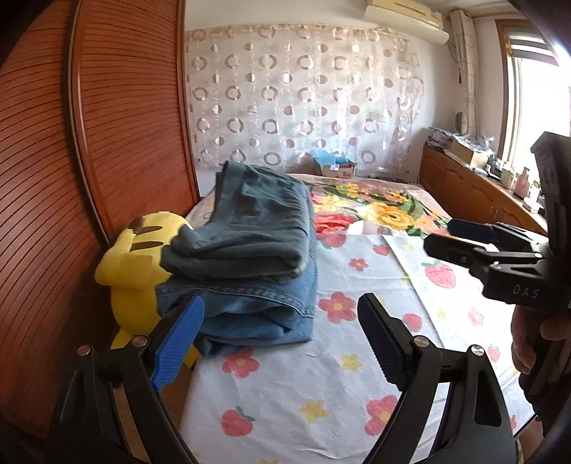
deeper of the yellow plush at (132, 271) and the surface at (163, 253): yellow plush at (132, 271)
est. distance the surface at (316, 193) to the yellow plush at (132, 271) (mm): 979
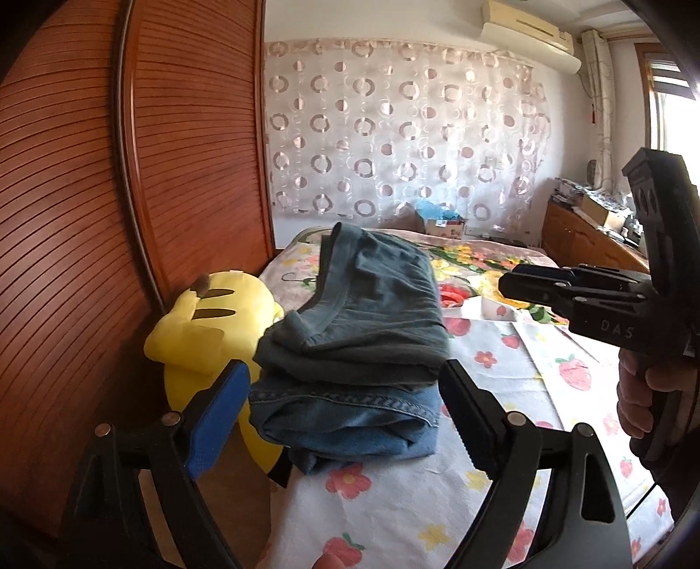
deeper of the bed at (502, 372) and the surface at (281, 172): surface at (281, 172)
est. distance the surface at (404, 152) to the curtained wall at (403, 131) (mm): 159
